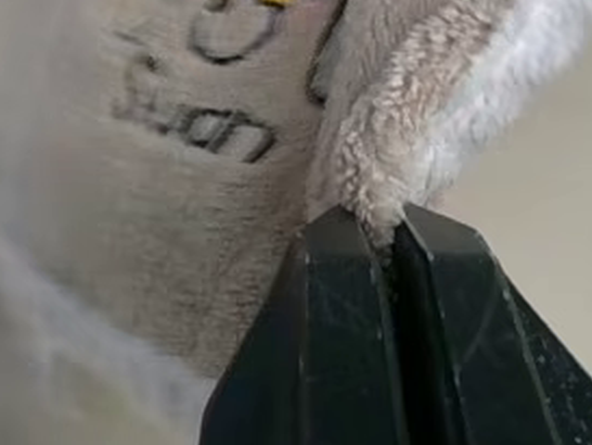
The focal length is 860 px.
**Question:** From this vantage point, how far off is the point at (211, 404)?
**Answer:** Looks like 6.9 centimeters.

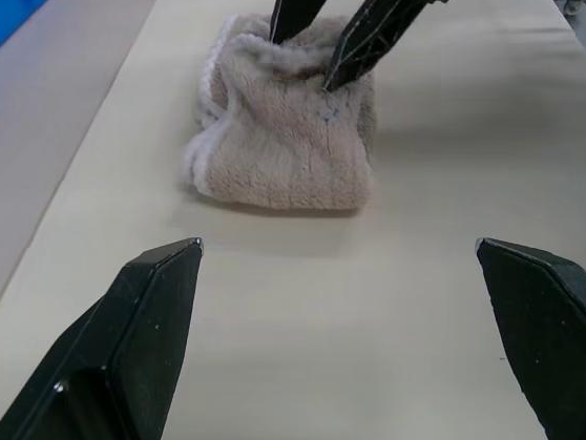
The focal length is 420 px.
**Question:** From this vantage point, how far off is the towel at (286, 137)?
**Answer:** Looks like 23.1 centimeters.

